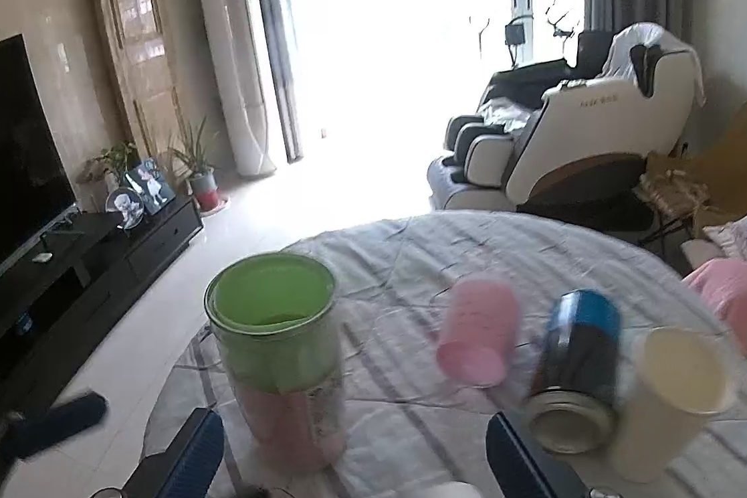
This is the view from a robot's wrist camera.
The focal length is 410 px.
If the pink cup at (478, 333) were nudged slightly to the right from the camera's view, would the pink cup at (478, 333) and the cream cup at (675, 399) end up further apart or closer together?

Closer together.

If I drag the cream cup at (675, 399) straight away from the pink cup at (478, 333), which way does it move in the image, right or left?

Right.

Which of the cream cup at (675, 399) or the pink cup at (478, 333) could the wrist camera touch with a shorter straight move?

The cream cup.

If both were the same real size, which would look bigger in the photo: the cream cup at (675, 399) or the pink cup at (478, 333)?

The cream cup.

